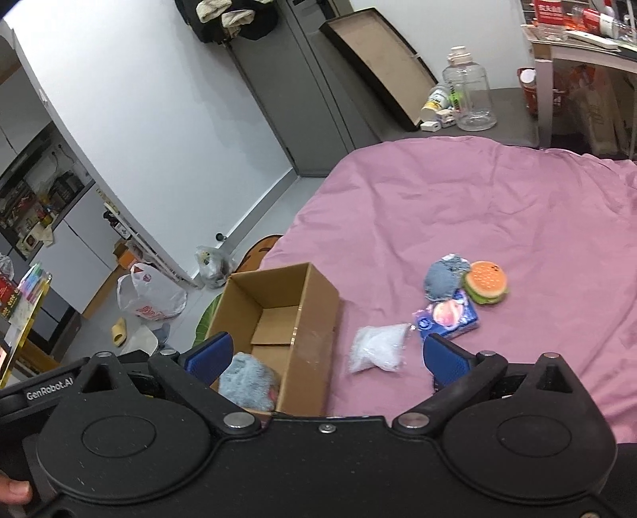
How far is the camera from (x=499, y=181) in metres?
0.453

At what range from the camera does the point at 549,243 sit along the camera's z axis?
1.106ft

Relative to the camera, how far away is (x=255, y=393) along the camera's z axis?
0.330m

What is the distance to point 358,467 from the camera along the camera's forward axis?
0.044 m

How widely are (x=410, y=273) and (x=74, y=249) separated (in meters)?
2.479

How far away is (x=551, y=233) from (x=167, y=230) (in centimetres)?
143.5

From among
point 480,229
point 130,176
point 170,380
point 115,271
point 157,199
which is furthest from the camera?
point 115,271

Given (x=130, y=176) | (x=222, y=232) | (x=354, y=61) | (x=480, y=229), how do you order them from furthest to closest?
1. (x=222, y=232)
2. (x=130, y=176)
3. (x=354, y=61)
4. (x=480, y=229)

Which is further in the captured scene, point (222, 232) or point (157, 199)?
point (222, 232)

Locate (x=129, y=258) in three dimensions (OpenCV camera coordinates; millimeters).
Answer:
(-1301, -27, 1639)

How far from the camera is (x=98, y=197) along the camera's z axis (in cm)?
182.3

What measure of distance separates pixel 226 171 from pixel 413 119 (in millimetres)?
1042

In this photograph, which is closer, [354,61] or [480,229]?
[480,229]

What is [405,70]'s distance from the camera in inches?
32.04

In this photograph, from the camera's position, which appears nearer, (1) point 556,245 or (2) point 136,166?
(1) point 556,245

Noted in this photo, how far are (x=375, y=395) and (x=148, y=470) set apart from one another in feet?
1.074

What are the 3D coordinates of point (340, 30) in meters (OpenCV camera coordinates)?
(0.036, -0.649, 0.646)

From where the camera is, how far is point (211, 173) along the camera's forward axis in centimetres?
138.4

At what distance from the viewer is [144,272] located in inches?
46.91

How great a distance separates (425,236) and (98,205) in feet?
8.014

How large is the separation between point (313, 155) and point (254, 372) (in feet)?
4.894

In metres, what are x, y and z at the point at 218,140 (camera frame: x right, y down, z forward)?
(-0.560, -0.628, 1.369)

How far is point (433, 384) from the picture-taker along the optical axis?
293 millimetres
